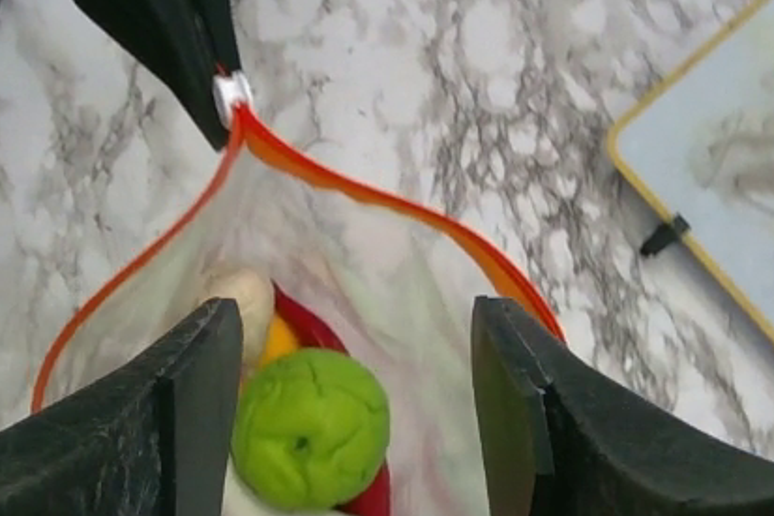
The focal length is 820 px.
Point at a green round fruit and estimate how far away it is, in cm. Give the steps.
Location: (310, 445)
Edge pixels: (302, 509), (321, 349)
Span in pixels = √((321 − 302)² + (509 − 349)²) = 161 px
True span ≈ 6.3 cm
Depth = focal length × true span / span in pixels = 820 × 6.3 / 161 = 32.1 cm
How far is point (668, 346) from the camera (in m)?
0.523
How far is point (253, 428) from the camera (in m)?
0.318
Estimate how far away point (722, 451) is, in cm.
7.7
